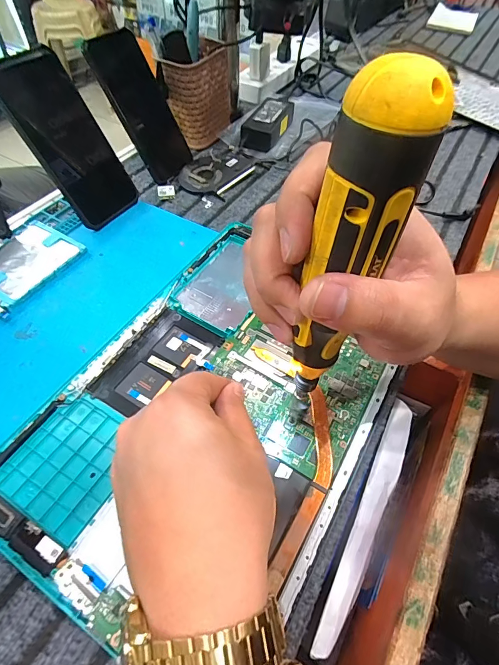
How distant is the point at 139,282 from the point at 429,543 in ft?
1.095

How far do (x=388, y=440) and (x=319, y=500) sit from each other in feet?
0.398

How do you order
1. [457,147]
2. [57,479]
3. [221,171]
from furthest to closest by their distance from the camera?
[457,147] > [221,171] > [57,479]

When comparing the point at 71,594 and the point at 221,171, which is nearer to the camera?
the point at 71,594

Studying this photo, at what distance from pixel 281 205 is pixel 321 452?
188mm

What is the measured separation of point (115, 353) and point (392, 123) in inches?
10.79

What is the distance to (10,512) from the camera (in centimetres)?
24.3

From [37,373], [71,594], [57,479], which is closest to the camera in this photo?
[71,594]

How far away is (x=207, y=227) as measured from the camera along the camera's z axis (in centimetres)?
43.5

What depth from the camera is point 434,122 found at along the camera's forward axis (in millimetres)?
110

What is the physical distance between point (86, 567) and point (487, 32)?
1340 millimetres

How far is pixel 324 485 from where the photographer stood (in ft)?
0.846

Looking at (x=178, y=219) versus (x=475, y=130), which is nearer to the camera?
(x=178, y=219)

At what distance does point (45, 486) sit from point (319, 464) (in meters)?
0.194

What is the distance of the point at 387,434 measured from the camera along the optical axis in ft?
1.125

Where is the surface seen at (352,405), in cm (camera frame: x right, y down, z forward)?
(8.4, 5.9, 29.8)

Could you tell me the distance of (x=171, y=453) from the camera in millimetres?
172

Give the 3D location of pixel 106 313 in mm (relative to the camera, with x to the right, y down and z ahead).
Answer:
(-138, -18, 354)

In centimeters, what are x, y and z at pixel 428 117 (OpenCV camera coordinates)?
(5.3, -6.4, 10.9)

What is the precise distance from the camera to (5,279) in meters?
0.364

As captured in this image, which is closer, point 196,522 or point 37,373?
point 196,522

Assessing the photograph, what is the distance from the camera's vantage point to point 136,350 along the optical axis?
325 millimetres

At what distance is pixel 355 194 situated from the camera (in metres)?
0.129
